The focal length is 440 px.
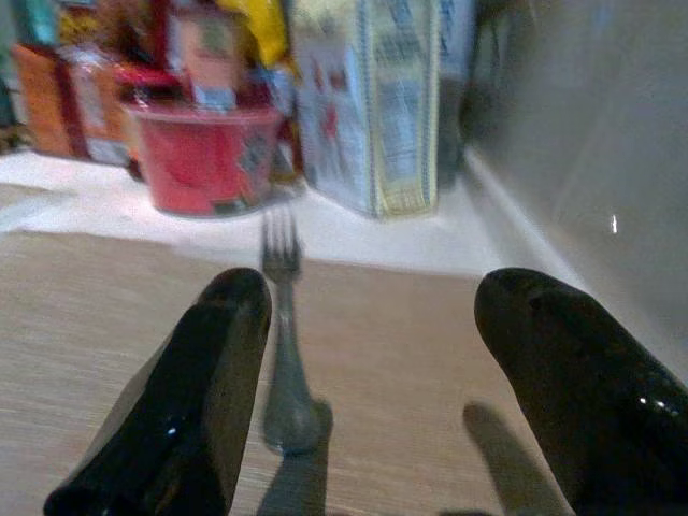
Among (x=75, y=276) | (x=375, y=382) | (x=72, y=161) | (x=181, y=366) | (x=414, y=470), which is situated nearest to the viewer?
(x=181, y=366)

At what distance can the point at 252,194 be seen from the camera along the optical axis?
0.37m

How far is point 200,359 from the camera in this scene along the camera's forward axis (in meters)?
0.07

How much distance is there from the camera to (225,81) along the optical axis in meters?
0.37

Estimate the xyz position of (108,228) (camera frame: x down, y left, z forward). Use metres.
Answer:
(-0.019, 0.181, 0.328)

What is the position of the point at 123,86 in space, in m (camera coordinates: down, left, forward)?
(-0.167, 0.221, 0.428)

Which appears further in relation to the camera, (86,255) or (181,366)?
(86,255)

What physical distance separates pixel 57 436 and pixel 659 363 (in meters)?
0.17

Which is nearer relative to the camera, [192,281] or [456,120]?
[192,281]

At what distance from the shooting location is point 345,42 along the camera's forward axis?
1.107ft

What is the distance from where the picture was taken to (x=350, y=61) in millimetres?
339

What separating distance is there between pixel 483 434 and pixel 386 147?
262mm

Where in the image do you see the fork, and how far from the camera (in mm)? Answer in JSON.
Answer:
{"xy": [286, 360], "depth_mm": 192}

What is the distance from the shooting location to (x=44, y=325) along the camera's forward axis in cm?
20.5

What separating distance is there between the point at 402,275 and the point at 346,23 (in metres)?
0.20

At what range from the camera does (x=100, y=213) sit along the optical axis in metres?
0.36

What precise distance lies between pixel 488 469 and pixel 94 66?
53.3 cm

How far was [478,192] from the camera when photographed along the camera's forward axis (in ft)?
1.38
